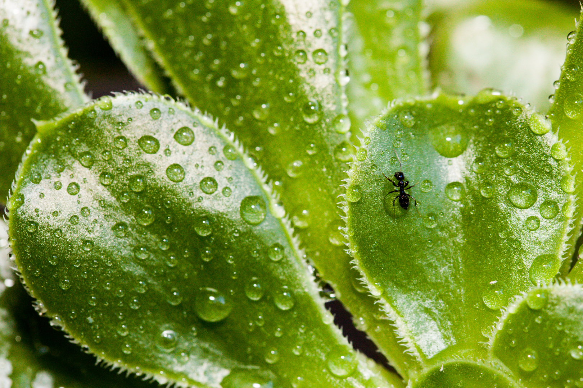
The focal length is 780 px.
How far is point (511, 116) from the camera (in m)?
0.049
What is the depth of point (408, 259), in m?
0.051
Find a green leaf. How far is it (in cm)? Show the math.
Position in the image: (456, 215)
Opposite edges: (419, 361), (489, 89)
Size in the image = √((489 - 419)² + (361 - 89)²) = 281 px
Physical size ≈ 1.8 cm
Distance from the camera = focal length · physical size / size in the image = 780 · 1.8 / 281 = 5.0 cm
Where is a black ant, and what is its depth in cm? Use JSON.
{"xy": [401, 188], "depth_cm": 5.0}
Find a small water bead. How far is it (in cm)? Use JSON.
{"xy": [212, 305], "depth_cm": 5.2}
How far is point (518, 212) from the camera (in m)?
0.050
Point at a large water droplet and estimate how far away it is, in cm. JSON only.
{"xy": [449, 139], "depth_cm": 5.0}
